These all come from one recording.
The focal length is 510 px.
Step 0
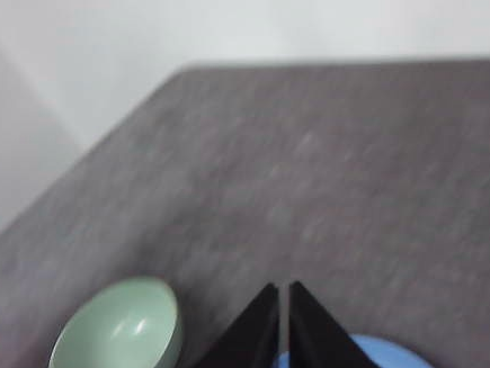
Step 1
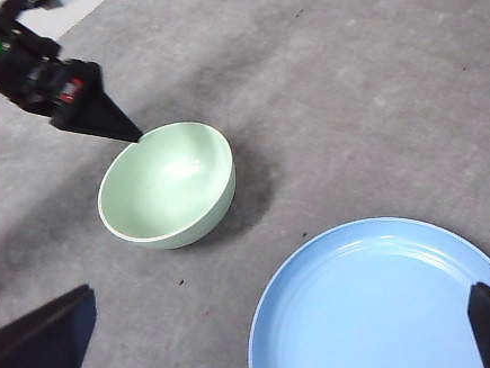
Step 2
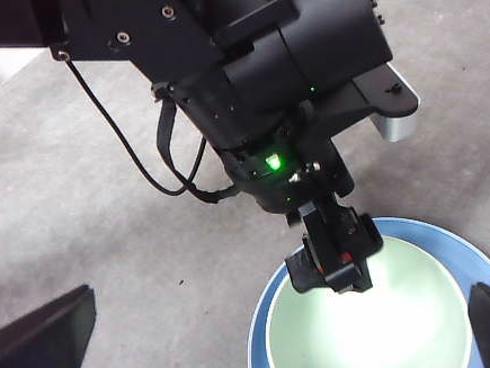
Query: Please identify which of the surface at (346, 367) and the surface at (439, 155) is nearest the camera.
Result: the surface at (346, 367)
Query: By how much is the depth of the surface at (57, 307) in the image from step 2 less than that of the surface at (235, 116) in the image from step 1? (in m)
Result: 0.468 meters
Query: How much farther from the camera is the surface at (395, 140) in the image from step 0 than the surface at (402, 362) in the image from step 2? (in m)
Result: 0.270 meters
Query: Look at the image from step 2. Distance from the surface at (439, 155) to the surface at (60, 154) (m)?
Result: 0.443 meters
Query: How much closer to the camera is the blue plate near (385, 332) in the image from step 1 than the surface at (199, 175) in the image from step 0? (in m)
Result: 0.376 meters
